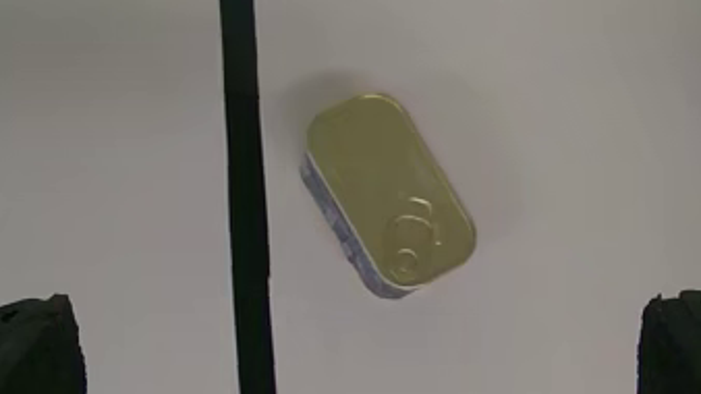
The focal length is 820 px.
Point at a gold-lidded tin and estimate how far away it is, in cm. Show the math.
Position in the image: (384, 193)
Endpoints: (332, 106), (432, 278)
Apparent size = √((432 − 332)² + (278 − 106)²) = 199 px
Actual size ≈ 9.9 cm
Depth = focal length × actual size / apparent size = 820 × 9.9 / 199 = 40.8 cm
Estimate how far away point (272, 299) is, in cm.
42.5
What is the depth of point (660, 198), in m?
0.493
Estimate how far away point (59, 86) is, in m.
0.425
